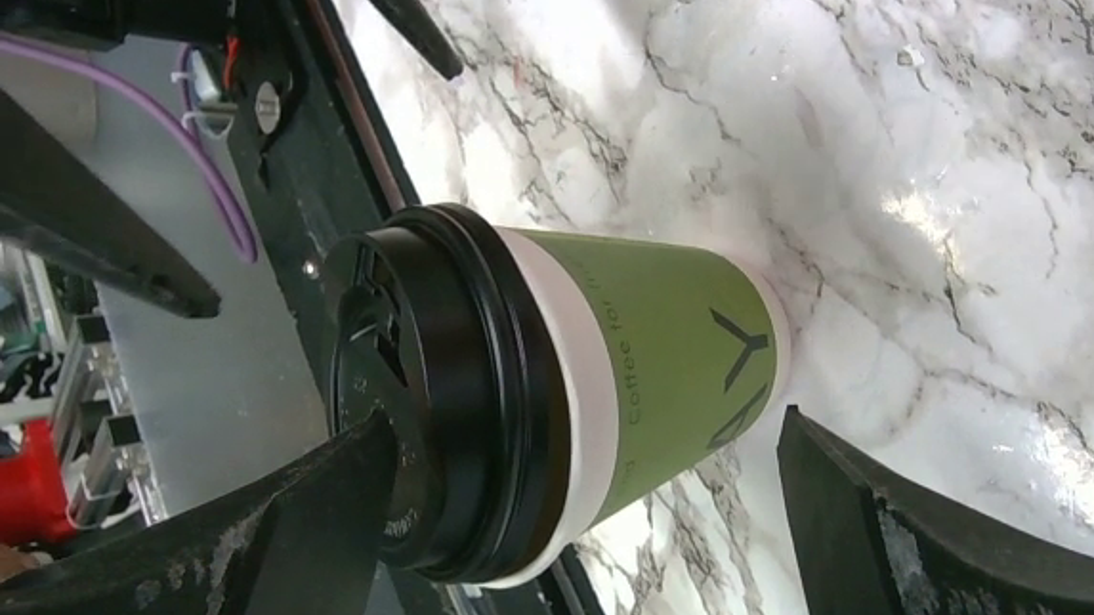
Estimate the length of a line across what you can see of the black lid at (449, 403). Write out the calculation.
True size ≈ 7.8 cm
Edges: (380, 230), (515, 569)
Apparent size = √((515 - 380)² + (569 - 230)²) = 365 px
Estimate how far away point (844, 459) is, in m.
0.115
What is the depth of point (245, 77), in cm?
46.2
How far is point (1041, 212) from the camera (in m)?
0.186
